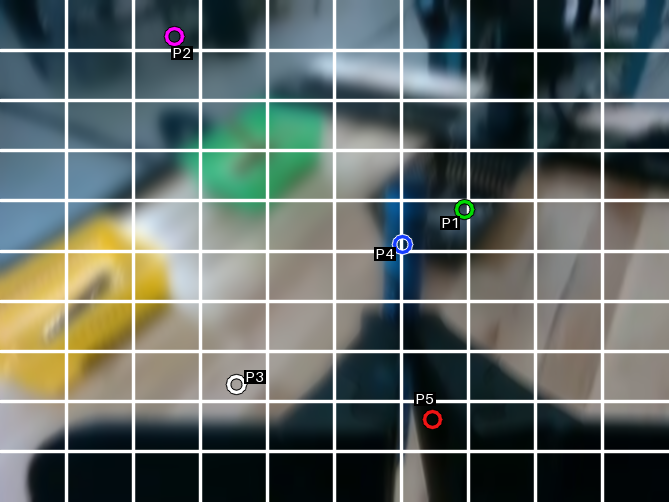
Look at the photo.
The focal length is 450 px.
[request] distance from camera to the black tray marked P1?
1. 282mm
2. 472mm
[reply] 2.
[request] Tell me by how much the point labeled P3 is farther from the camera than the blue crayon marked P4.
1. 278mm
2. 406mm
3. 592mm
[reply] 1.
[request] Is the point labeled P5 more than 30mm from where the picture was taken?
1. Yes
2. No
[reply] 1.
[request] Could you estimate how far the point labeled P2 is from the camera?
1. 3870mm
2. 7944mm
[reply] 1.
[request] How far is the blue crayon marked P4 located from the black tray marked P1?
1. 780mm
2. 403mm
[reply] 2.
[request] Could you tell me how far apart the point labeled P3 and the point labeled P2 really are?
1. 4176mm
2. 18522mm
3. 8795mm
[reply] 1.
